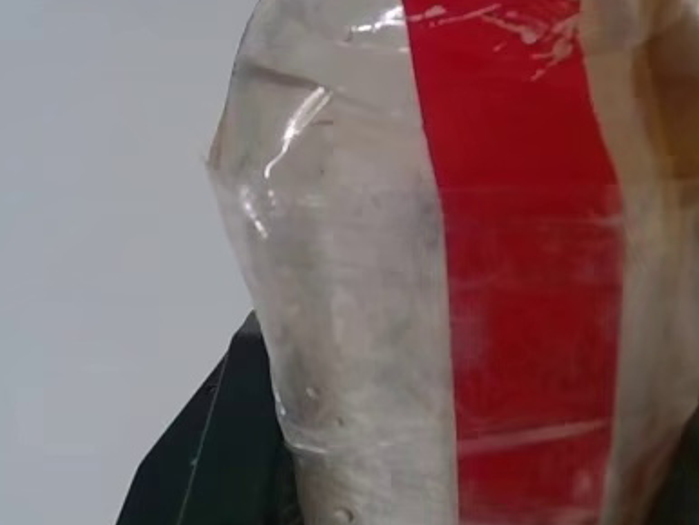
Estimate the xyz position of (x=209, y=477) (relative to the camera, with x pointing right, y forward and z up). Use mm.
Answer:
(-12, 64, -19)

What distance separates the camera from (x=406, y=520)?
0.067m

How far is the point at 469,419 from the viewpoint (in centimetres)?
6.1

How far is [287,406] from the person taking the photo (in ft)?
0.221

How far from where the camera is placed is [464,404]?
6.1cm

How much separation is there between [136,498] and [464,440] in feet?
0.095

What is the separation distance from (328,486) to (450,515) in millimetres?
12

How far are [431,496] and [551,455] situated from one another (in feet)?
0.038

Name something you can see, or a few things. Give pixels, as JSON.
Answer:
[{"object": "red label strip", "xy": [527, 297]}]

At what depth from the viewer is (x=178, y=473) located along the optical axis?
65 millimetres

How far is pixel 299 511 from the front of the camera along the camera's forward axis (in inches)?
2.78

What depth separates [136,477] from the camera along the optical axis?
65mm

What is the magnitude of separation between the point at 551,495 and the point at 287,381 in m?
0.026

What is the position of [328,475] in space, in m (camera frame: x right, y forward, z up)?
(-0.002, 0.068, -0.020)

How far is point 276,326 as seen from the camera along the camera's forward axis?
0.064m
